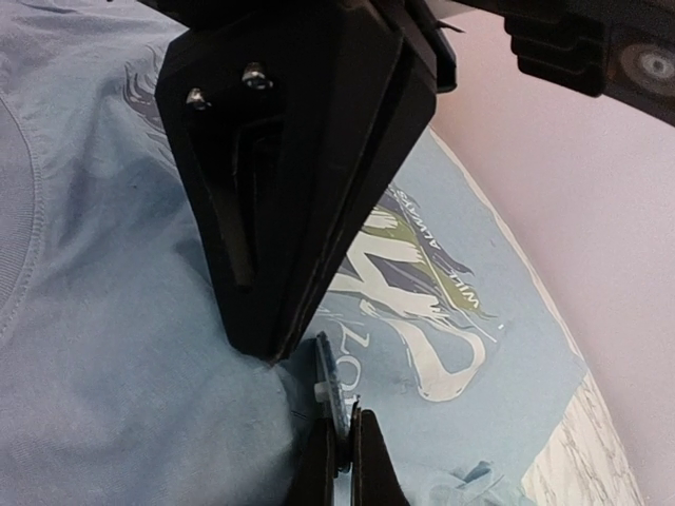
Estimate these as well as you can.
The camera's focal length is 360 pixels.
depth diff the spot at column 154, row 134 - the spot at column 235, row 30 ... 10 cm.
estimated 3D distance, the spot at column 508, row 236 to the spot at column 77, row 358 ... 56 cm.
further back: the spot at column 508, row 236 or the spot at column 322, row 477 ... The spot at column 508, row 236.
range to the spot at column 281, row 175 ... 7 cm.
distance camera to the spot at column 494, row 39 ... 59 cm.
Euclidean the spot at column 322, row 477–the spot at column 281, row 175 ... 6 cm.
